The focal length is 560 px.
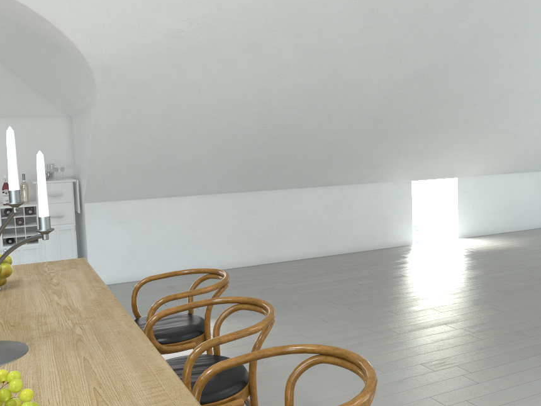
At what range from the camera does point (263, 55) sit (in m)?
4.80

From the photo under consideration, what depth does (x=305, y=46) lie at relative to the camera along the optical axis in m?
4.86

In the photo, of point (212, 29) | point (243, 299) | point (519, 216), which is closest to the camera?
point (243, 299)

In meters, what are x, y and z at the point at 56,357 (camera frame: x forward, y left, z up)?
(1.68, 0.64, -0.46)

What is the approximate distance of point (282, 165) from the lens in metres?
6.46

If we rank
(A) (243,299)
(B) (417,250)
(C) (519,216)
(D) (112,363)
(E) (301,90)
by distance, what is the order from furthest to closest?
1. (C) (519,216)
2. (B) (417,250)
3. (E) (301,90)
4. (A) (243,299)
5. (D) (112,363)

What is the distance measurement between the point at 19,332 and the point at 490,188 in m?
7.79

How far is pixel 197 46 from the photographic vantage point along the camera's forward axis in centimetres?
450

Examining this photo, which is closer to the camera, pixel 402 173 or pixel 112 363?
pixel 112 363

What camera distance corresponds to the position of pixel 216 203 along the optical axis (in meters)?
6.59

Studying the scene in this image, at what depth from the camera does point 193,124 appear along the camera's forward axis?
5346mm

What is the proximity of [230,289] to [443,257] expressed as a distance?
2844 millimetres

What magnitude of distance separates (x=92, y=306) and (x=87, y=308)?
0.03 meters

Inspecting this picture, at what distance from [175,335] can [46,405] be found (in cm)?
148

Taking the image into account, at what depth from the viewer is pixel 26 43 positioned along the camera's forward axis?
15.2 ft

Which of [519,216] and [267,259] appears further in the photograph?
[519,216]

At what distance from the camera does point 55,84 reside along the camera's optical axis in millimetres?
5416

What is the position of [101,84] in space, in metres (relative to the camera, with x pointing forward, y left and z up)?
(4.55, 1.38, 0.97)

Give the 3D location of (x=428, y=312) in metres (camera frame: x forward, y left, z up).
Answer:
(4.67, -1.32, -0.91)

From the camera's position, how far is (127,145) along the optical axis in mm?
5331

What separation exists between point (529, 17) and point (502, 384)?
12.4ft

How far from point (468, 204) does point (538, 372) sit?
204 inches

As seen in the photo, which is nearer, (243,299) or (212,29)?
(243,299)
